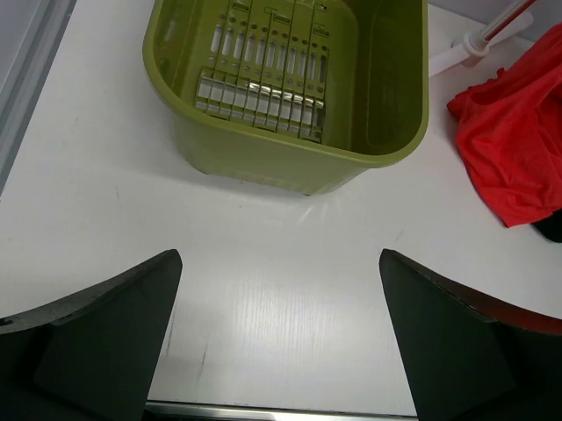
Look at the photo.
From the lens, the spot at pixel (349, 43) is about 0.538 meters away.
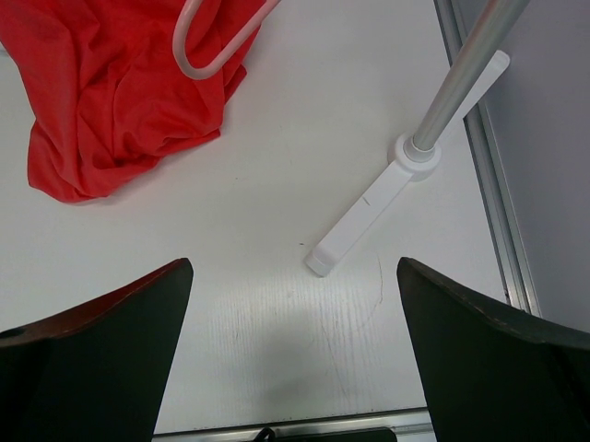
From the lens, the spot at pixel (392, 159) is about 0.432 meters away.
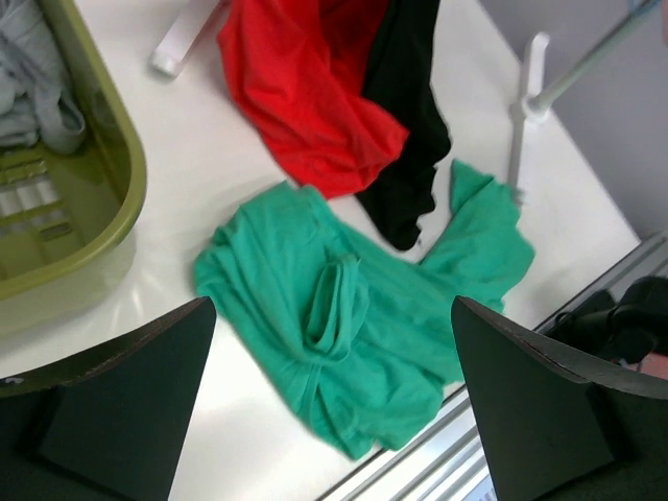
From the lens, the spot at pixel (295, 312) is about 0.398 meters away.
